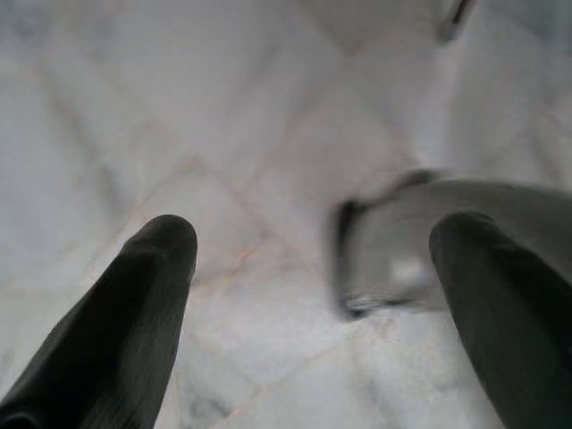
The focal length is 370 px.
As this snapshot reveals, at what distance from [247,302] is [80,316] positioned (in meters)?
0.569

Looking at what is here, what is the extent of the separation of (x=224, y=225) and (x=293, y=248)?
12.0cm

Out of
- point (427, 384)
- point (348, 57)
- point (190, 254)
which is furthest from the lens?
point (427, 384)

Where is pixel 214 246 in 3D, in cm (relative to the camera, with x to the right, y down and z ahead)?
(-12.5, 5.5, 60.5)

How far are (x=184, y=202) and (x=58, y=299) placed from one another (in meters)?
0.289

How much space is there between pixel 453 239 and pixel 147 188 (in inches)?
22.73

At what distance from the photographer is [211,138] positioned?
1.918 ft

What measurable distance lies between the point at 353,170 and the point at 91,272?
0.477 metres

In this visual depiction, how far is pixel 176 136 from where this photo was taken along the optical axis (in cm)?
58.6

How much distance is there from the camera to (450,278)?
9.3 centimetres

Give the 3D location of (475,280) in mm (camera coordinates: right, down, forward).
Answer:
(42, 15, 81)

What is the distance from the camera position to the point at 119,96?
582 mm

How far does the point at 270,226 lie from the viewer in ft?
1.963

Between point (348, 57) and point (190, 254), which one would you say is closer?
point (190, 254)

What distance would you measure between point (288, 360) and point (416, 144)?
42.0cm

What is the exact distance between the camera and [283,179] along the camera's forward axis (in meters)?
0.589

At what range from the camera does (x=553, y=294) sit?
0.216 ft

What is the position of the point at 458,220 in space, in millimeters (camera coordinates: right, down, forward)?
(45, 2, 97)

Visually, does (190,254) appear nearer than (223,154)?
Yes

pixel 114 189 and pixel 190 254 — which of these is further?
pixel 114 189

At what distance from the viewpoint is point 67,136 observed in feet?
1.944

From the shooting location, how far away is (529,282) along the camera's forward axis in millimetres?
69

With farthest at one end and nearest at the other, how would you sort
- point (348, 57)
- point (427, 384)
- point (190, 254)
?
1. point (427, 384)
2. point (348, 57)
3. point (190, 254)
